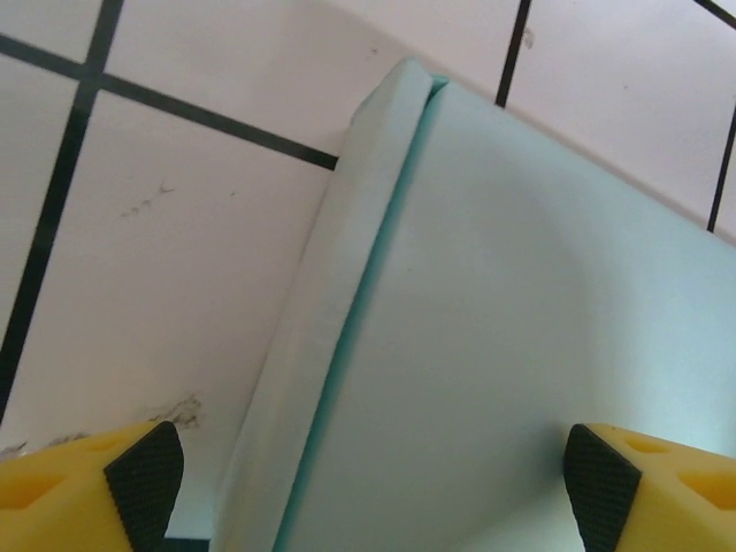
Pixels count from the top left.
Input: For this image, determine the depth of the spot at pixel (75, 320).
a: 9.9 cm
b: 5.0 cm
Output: a
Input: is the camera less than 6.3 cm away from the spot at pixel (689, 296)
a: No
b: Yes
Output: a
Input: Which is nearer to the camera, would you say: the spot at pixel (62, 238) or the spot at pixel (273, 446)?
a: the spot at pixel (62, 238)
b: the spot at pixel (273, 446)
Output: b
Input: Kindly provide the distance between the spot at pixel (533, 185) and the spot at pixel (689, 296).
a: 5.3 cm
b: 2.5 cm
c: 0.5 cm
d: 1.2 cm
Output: a
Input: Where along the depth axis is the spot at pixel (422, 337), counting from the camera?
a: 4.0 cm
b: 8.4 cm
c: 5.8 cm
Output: b
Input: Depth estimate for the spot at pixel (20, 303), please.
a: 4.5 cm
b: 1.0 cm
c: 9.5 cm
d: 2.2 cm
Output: c
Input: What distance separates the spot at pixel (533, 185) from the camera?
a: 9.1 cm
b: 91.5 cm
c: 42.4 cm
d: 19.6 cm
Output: a
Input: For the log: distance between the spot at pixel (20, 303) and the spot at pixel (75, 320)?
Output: 1.1 cm
